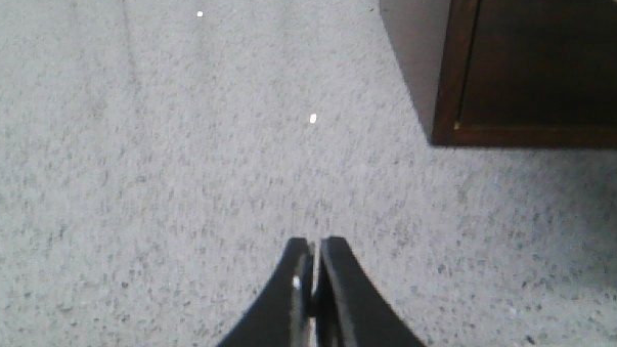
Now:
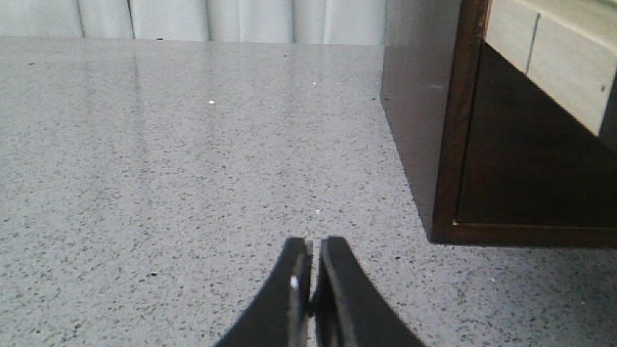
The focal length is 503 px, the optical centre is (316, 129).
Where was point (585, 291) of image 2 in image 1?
[591, 190]
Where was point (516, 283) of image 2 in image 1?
[519, 183]
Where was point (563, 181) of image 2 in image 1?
[573, 78]
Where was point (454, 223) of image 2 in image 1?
[456, 127]
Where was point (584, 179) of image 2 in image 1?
[596, 75]
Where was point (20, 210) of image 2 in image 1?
[0, 121]
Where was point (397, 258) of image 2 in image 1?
[396, 163]
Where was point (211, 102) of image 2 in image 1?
[199, 14]
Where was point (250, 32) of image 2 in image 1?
out of view
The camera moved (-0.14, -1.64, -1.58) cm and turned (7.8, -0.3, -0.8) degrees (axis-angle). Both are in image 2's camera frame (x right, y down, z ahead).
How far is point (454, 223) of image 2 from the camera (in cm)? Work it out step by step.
Match in image 1: (456, 127)
Lens distortion: small
With the camera's turn undone = (456, 127) rotated by (-7.8, 0.3, 0.8) degrees = (460, 198)
Shift in y = 198 - 223 = -25 px
Pixels from centre = 198 - 129 = 69 px
Depth = (focal length * move down - pixels from centre * move ahead) / shift = (503 * (-1.64) - 69 * (-1.58)) / (-25) = (-824.92 - (-109.02)) / (-25) = -715.9 / (-25) = 28.6 cm
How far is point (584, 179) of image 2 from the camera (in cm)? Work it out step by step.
Match in image 1: (596, 75)
Lens distortion: small
With the camera's turn undone = (596, 75) rotated by (-7.8, 0.3, 0.8) degrees = (598, 148)
Shift in y = 148 - 179 = -31 px
Pixels from centre = 148 - 129 = 19 px
Depth = (focal length * move down - pixels from centre * move ahead) / shift = (503 * (-1.64) - 19 * (-1.58)) / (-31) = (-824.92 - (-30.02)) / (-31) = -794.9 / (-31) = 25.6 cm
